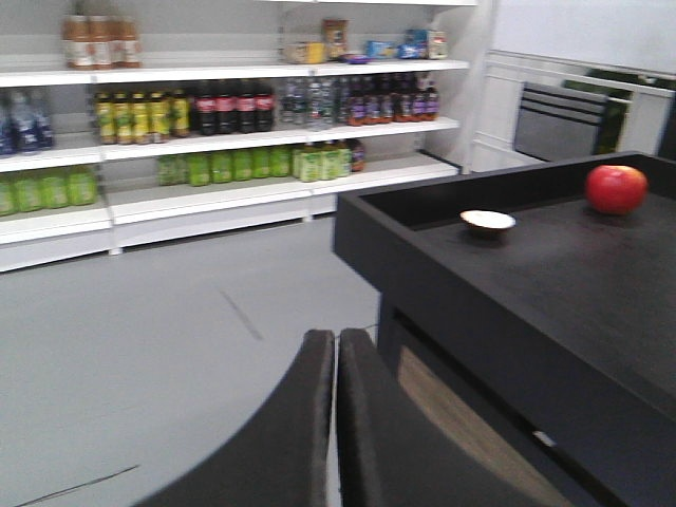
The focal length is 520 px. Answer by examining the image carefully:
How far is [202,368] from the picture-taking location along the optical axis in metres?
1.595

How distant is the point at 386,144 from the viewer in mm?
3184

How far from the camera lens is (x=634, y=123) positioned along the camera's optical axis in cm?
183.5

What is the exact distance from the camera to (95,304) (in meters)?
1.901

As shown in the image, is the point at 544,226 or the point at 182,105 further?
the point at 182,105

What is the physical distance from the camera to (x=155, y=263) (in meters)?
2.202

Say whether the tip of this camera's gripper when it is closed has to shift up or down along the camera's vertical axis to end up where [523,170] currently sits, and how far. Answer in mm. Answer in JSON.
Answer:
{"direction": "up", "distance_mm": 150}

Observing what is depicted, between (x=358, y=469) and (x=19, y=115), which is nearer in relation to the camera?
(x=358, y=469)

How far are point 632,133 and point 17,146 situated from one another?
2.286 meters

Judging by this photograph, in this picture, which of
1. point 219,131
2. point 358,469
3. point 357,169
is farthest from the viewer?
point 357,169

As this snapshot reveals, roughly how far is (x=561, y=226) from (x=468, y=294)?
41.4 centimetres

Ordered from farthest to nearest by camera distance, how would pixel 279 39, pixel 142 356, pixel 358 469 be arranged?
pixel 279 39
pixel 142 356
pixel 358 469

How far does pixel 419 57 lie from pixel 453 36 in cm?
29.1

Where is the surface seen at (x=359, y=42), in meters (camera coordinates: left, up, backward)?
(-0.137, 1.084, -2.895)

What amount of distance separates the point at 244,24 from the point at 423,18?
1.080 metres

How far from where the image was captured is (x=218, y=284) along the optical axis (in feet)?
6.756

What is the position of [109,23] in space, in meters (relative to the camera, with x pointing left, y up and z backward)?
(0.908, 0.868, -2.126)

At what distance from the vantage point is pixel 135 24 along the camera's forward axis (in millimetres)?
2347

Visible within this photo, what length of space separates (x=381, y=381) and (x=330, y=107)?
264.2 centimetres

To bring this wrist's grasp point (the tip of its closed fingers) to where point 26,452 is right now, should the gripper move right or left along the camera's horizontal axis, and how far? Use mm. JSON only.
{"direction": "left", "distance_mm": 747}

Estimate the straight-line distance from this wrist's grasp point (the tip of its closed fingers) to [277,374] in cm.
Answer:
151.5

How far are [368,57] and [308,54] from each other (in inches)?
16.39

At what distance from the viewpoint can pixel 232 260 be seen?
2.250 m

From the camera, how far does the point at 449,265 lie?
0.594m

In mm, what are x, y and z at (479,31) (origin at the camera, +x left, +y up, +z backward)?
(-771, 1111, -2806)

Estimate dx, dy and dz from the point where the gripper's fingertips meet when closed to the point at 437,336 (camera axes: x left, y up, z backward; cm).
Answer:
(-12.4, -8.8, -50.9)

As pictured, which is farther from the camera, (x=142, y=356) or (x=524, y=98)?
(x=524, y=98)
